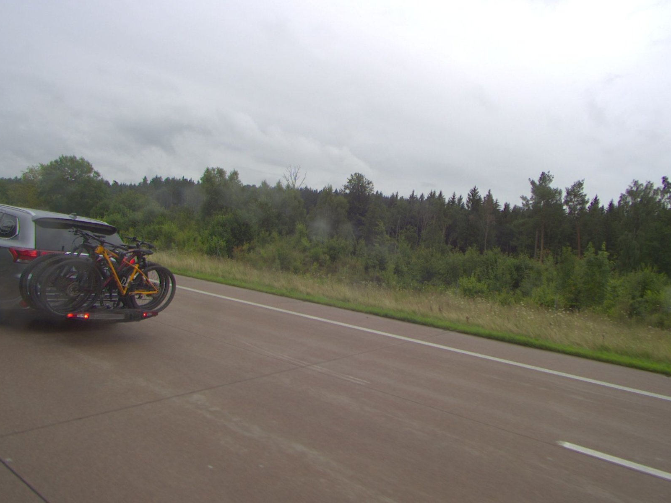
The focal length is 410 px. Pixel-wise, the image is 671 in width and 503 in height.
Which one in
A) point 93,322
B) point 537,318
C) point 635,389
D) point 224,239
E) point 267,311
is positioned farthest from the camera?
point 224,239

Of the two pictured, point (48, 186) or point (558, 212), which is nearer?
point (558, 212)

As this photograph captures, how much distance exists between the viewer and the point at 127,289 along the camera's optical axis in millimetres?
4353

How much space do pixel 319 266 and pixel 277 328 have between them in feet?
92.1

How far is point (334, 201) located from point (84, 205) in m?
48.7

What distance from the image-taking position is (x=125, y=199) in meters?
66.2

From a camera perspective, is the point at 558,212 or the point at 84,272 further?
the point at 558,212

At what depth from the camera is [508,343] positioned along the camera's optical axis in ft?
34.2

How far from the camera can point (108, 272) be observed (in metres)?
4.46

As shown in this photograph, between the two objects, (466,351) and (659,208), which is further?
(659,208)

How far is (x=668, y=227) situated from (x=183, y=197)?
74.2 meters

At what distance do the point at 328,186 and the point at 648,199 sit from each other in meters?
49.0

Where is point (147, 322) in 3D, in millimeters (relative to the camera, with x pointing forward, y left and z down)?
(4718, 2104, 777)

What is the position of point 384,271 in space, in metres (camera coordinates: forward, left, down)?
(31.30, -3.73, 1.46)

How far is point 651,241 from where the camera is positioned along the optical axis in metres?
60.9

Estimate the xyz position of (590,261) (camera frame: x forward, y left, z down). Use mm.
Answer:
(27719, -17491, 675)

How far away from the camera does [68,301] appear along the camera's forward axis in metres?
4.64

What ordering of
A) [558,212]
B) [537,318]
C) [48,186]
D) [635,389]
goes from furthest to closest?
[48,186], [558,212], [537,318], [635,389]

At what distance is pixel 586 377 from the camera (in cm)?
738

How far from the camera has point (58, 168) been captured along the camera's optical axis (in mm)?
78368

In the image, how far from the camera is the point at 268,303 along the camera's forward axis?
40.0 feet

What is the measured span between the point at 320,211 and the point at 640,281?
47539mm

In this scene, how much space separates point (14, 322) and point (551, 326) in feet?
54.0
